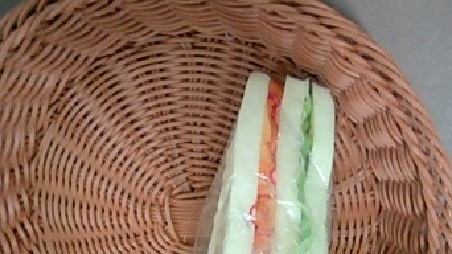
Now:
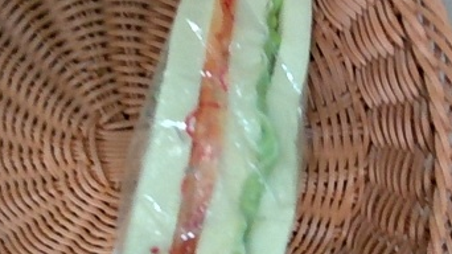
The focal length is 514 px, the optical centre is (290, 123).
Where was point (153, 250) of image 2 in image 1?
out of view
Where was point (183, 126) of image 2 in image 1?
[247, 216]
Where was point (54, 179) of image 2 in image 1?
[136, 235]
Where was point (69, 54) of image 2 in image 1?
[149, 143]
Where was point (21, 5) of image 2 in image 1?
[113, 106]
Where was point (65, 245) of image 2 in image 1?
out of view
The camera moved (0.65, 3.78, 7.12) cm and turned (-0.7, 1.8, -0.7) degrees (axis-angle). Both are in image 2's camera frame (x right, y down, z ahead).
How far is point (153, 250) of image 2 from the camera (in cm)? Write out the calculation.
In image 1: out of view, so can't triangulate
Estimated depth ≈ 13.9 cm
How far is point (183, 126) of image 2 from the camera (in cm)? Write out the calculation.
In image 1: (247, 216)
Lens distortion: small
Without the rotation = (247, 216) rotated by (0.7, -1.8, 0.7) degrees = (230, 209)
Shift in y = 209 - 126 = 83 px
Pixels from centre = 209 - 123 = 86 px
Depth = (focal length * move down - pixels from centre * move ahead) / shift = (514 * 3.78 - 86 * 7.12) / 83 = (1942.92 - 612.32) / 83 = 1330.6 / 83 = 16.0 cm
